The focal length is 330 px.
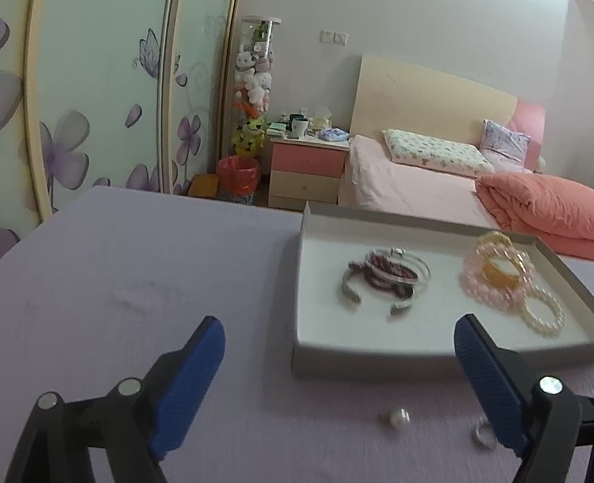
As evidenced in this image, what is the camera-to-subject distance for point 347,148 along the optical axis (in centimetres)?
183.4

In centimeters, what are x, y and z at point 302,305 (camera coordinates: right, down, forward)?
(0.4, 5.3, 26.6)

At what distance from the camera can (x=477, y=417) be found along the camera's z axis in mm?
175

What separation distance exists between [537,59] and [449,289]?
8.359ft

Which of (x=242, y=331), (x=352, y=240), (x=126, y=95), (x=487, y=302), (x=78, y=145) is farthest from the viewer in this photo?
(x=126, y=95)

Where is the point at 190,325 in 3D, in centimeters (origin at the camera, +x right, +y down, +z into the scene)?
(-8.3, 6.4, 23.5)

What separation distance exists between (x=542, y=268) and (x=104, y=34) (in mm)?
1239

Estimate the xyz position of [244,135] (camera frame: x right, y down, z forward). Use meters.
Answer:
(-0.350, -0.674, 1.987)

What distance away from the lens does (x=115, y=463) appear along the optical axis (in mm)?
48

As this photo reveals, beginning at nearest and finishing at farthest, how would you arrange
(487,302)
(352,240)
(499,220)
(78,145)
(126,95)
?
1. (487,302)
2. (352,240)
3. (78,145)
4. (126,95)
5. (499,220)

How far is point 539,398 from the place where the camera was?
55mm

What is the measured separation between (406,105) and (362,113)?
30.6 cm

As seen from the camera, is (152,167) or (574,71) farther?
(574,71)

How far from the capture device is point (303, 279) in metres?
0.295

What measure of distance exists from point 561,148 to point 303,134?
7.060ft

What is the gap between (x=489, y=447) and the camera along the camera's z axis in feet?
0.503

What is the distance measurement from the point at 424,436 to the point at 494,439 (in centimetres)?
5.3

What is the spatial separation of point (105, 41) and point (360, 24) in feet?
5.348

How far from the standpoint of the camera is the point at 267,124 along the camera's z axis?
2143 millimetres

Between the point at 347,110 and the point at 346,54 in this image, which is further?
the point at 347,110

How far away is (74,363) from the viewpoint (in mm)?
183

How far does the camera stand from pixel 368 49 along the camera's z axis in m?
1.835

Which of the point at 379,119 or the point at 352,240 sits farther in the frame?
the point at 379,119
